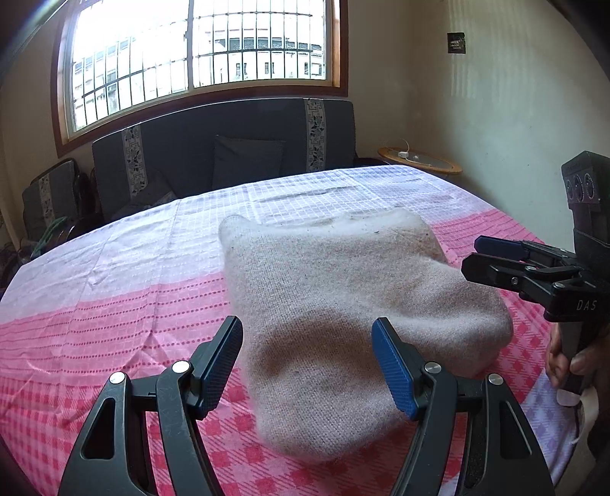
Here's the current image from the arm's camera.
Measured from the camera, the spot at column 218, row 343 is 8.6 cm away.
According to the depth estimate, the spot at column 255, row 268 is 17.5 cm from the camera.
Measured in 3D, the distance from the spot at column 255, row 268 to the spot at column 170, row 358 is 11.4 cm.
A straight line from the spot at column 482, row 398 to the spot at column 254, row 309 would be 13.4 cm long.
